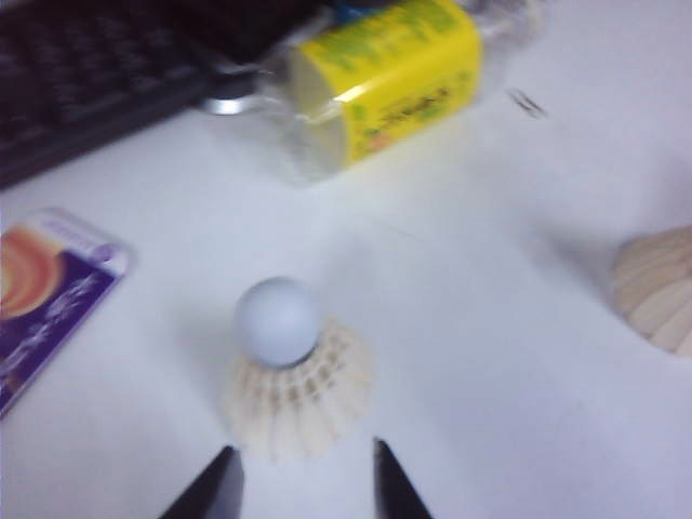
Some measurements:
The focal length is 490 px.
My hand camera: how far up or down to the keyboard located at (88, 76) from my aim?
Up: 3.6 cm.
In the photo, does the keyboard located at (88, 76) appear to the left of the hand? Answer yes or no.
Yes.
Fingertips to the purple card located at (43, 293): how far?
Roughly 19.7 cm.
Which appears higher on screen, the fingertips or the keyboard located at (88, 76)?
The keyboard located at (88, 76).
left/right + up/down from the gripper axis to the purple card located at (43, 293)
Left: 14.0 cm / down: 4.8 cm.
